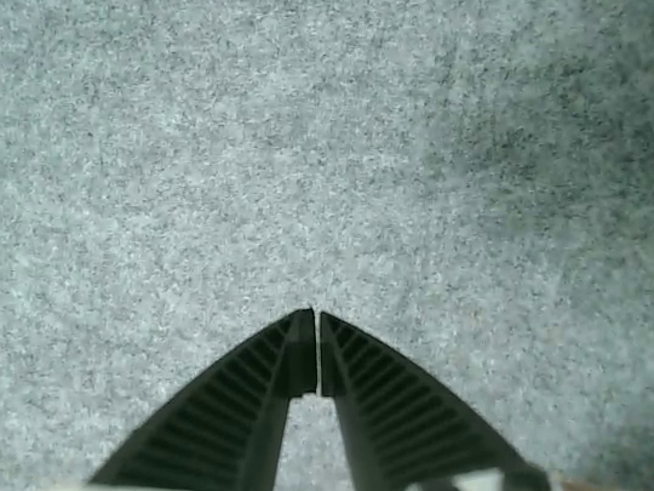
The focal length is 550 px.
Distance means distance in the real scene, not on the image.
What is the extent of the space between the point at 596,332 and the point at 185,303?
0.495 ft

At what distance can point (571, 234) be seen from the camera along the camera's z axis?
190 millimetres

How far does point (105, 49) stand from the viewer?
0.188m

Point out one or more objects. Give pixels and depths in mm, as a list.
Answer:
- bare grey carpet (206, 120): 190 mm

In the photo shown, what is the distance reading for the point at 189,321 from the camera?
0.700ft

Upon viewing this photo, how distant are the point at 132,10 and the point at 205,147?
5.0 cm

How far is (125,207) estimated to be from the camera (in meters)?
0.204

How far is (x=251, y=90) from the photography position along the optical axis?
0.605 ft

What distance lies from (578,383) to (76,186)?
19.7 cm

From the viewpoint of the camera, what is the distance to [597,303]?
0.640 ft

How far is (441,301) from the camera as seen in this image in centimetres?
20.1

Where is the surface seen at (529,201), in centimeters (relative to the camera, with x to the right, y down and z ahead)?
(7.0, -1.5, 18.8)

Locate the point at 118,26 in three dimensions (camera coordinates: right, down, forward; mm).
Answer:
(-70, -74, 186)

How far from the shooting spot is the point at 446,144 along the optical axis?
0.601ft

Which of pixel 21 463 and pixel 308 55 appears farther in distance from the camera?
pixel 21 463

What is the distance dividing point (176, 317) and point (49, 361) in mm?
59
